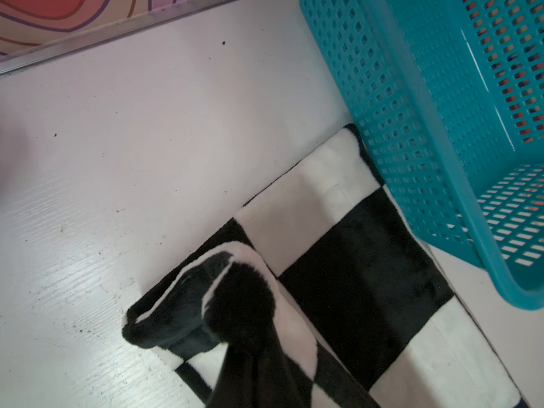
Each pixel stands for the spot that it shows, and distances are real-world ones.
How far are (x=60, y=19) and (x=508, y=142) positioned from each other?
522 millimetres

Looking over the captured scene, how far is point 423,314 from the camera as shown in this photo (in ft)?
0.907

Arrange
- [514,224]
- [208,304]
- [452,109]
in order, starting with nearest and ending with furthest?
[208,304]
[514,224]
[452,109]

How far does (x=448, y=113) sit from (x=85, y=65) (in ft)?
1.322

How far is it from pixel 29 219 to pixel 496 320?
0.517 meters

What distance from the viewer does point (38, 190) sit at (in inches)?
6.99

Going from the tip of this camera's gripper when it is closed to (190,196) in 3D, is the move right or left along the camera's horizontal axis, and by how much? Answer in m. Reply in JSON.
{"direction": "left", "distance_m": 0.070}

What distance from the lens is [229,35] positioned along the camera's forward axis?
23.0 centimetres

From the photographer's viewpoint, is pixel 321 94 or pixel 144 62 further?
pixel 321 94

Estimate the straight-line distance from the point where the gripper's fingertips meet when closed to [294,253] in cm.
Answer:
14.5

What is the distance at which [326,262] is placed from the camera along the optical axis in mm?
245

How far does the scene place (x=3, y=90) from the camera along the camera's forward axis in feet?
0.568

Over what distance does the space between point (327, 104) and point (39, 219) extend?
29.3cm

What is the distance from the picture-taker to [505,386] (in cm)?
31.0

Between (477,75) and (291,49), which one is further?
(477,75)

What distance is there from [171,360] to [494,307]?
15.12 inches

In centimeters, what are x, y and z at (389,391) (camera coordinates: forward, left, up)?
(26.2, -12.6, -19.0)

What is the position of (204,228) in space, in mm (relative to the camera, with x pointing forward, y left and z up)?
(215, 65, -22)

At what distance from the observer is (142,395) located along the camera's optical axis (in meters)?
0.194

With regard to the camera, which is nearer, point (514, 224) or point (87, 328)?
point (87, 328)

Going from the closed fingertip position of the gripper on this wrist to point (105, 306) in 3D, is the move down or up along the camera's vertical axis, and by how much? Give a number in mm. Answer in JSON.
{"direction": "down", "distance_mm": 35}

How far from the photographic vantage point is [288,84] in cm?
24.6

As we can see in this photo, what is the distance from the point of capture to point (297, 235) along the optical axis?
0.239m

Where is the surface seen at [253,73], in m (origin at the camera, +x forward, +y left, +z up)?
(0.236, 0.020, 0.127)

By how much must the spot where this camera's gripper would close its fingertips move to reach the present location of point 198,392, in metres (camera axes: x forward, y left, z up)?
(0.107, 0.059, -0.110)

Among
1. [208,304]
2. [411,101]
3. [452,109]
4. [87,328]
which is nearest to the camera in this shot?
[208,304]

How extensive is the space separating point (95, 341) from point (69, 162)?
0.147 meters
